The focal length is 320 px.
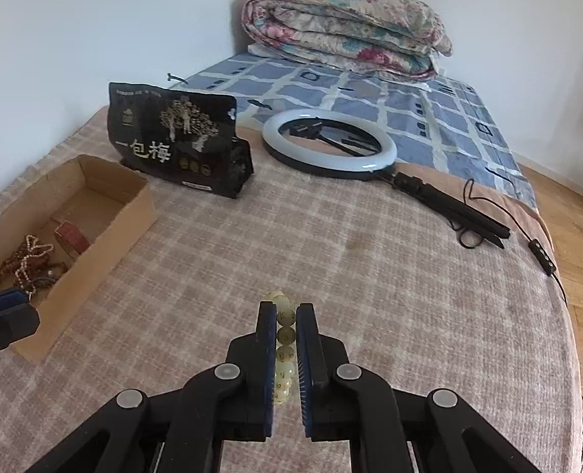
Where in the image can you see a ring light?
(329, 150)

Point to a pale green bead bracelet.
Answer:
(286,336)

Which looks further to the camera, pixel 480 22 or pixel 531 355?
pixel 480 22

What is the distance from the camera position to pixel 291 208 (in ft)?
1.402

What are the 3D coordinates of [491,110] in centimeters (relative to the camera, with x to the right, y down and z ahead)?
(104.6, -64.1, 128.7)

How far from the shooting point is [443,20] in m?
1.081

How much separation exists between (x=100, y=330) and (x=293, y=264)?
0.746ft

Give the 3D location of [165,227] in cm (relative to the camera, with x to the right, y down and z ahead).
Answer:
(-16.2, -1.1, 38.0)

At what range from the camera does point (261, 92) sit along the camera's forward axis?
768mm

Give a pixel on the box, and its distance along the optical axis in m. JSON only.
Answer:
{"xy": [110, 226], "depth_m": 0.290}

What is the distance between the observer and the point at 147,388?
0.788 ft

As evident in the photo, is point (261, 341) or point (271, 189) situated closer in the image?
point (261, 341)

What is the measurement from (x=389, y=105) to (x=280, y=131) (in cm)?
42.1

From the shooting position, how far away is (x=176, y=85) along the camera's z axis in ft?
2.663

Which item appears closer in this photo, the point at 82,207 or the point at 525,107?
the point at 82,207

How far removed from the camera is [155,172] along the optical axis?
0.440 metres

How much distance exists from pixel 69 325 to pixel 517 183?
87.3 cm

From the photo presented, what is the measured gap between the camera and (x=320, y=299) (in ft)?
1.082

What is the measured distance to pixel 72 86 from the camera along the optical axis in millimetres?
481

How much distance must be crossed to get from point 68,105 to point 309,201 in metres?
0.541
